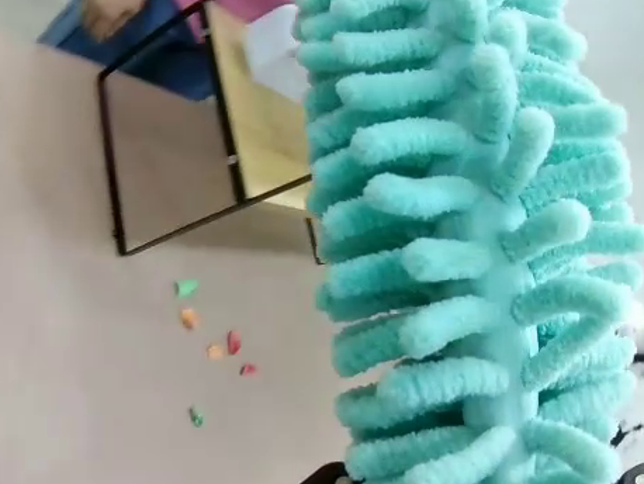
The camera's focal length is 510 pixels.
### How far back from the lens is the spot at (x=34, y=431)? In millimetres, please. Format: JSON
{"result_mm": 381}

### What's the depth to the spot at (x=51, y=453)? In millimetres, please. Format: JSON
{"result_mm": 387}

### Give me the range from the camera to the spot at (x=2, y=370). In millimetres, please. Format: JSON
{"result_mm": 373}

